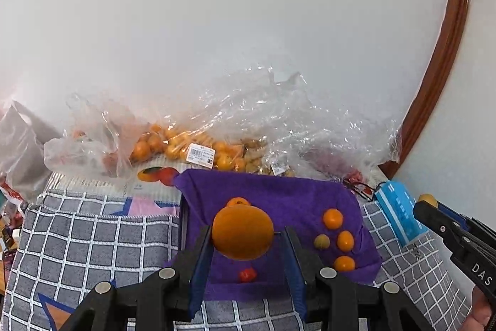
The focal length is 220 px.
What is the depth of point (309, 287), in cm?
6.9
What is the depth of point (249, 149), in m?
0.459
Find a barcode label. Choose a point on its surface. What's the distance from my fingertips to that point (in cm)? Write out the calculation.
Where the fingertips would meet: at (245, 233), depth ≈ 13.1 cm
Barcode label: at (201, 155), depth ≈ 41.5 cm
Forward = object depth - fingertip depth = 41.5 - 13.1 = 28.4 cm
Right of the fingertips ≈ -8.7 cm
Down from the fingertips ≈ -7.5 cm
Total distance = √(forward² + right² + down²) = √(28.4² + (-8.7)² + (-7.5)²) = 30.6 cm
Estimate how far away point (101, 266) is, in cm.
23.4
